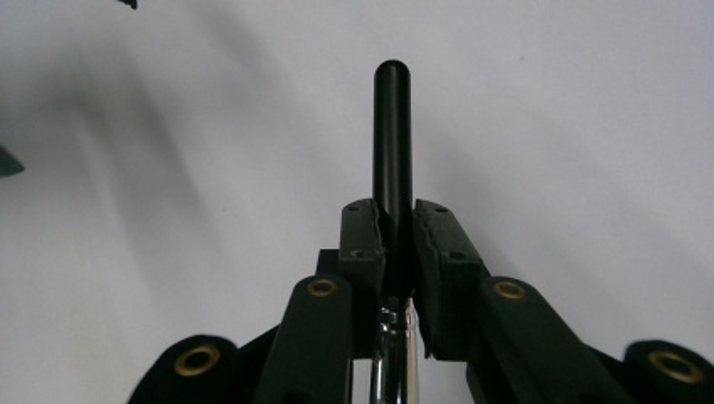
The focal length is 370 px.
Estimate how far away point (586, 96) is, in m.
0.18
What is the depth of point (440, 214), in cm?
8.7
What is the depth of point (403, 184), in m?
0.09
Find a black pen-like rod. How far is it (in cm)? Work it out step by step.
Location: (389, 180)
Edge pixels: (390, 61), (394, 295)
Size in pixels = √((394 − 390)² + (295 − 61)²) = 234 px
True size ≈ 5.9 cm
Depth = focal length × true size ÷ size in pixels = 370 × 5.9 ÷ 234 = 9.3 cm
